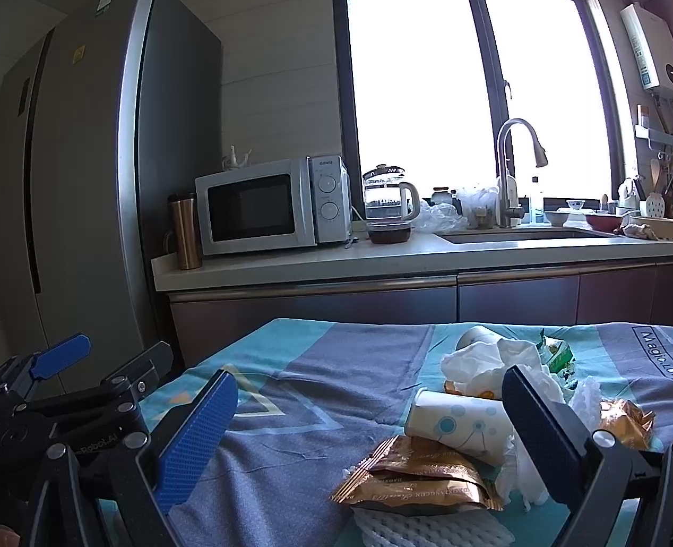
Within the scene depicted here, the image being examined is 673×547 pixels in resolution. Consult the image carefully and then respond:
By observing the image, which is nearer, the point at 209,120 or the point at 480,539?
the point at 480,539

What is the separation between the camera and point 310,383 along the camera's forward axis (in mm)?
365

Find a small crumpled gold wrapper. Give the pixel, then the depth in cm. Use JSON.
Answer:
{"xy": [623, 421], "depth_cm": 16.0}

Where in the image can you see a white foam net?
(430, 546)

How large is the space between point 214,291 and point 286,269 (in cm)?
20.1

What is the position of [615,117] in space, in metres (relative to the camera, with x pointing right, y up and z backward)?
(1.438, 0.852, -1.094)

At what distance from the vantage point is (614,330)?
342 millimetres

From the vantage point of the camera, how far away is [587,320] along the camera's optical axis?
666mm

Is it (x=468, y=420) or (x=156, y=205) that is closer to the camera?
(x=468, y=420)

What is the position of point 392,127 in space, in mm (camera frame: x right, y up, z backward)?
(231, 633, -1298)

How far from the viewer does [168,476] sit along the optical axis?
0.064 meters

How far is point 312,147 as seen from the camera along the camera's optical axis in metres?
1.219

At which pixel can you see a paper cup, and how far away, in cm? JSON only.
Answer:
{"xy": [459, 424], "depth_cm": 19.4}

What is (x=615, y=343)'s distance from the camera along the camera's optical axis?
1.049 ft

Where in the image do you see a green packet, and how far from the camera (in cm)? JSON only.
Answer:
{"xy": [557, 358], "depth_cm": 27.3}

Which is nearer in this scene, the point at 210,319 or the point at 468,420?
the point at 468,420

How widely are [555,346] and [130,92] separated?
1015mm

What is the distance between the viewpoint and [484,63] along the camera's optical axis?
1.163 m

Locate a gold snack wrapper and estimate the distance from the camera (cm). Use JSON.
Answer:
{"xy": [414, 480], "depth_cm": 17.7}

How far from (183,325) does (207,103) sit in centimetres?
85.9

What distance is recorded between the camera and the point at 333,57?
3.737ft

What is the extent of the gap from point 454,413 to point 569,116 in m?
1.691
